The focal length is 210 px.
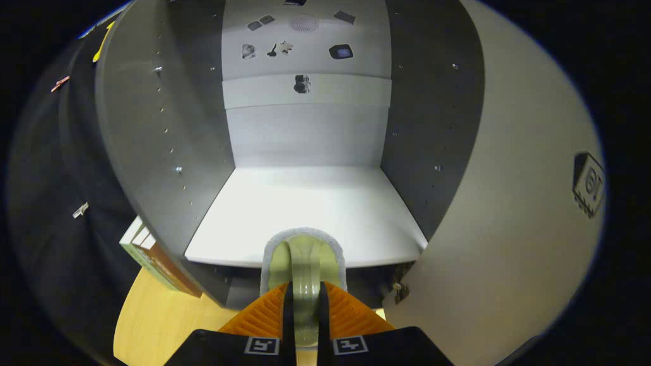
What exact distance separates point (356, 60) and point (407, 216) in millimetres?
349

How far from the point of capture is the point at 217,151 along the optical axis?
14.03 inches

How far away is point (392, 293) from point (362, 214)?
0.187 meters

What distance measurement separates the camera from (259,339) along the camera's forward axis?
0.058 meters

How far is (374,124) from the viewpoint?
42.8 centimetres

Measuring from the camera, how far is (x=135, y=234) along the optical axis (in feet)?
0.952

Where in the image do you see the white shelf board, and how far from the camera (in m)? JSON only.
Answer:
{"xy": [310, 209], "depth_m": 0.318}

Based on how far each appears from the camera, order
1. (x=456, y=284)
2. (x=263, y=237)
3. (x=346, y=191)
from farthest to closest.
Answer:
(x=346, y=191)
(x=263, y=237)
(x=456, y=284)

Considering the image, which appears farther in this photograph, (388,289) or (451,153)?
(388,289)

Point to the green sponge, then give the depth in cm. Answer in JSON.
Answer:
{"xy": [303, 265], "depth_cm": 14.3}

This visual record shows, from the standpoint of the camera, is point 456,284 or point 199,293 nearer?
point 456,284

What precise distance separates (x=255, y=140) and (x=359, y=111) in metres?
0.234

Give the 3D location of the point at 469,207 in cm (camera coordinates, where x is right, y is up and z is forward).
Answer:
(14.9, -2.6, 17.6)

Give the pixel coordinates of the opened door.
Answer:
[518, 228]

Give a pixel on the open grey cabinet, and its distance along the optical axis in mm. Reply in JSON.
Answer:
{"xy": [152, 152], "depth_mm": 175}

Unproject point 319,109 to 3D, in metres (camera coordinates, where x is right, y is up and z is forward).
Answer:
(-0.010, 0.174, 0.403)

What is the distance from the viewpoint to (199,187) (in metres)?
0.290

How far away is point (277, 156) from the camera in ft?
1.482

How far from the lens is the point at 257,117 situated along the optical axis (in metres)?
0.396

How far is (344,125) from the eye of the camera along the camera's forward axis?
426mm

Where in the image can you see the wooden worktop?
(152,322)

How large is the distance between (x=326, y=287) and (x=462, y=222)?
16.1 centimetres
